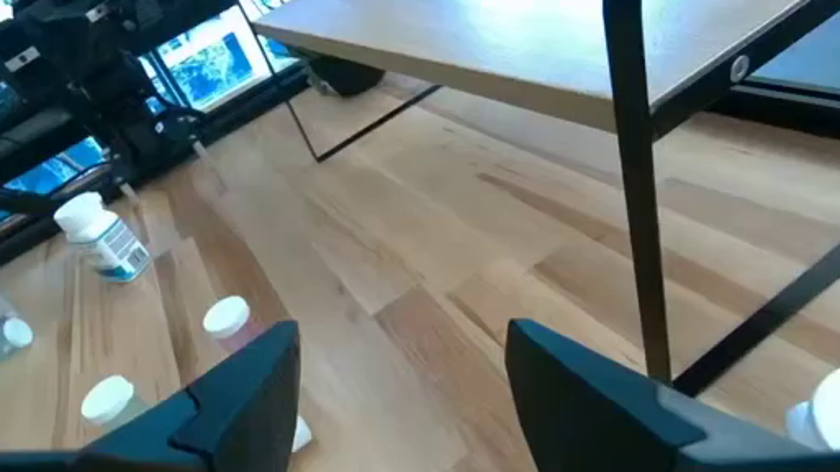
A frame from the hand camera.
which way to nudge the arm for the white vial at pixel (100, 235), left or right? left
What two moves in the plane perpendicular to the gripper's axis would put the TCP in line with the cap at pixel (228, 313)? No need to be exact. left 9 cm; down 8 cm
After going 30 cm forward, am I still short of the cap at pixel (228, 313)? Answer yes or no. no
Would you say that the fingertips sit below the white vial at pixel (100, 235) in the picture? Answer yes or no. yes
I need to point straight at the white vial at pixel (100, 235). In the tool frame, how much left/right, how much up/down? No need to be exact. left 24 cm; down 10 cm
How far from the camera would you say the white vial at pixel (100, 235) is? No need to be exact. 47 cm
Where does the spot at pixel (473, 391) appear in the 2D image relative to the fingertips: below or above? below
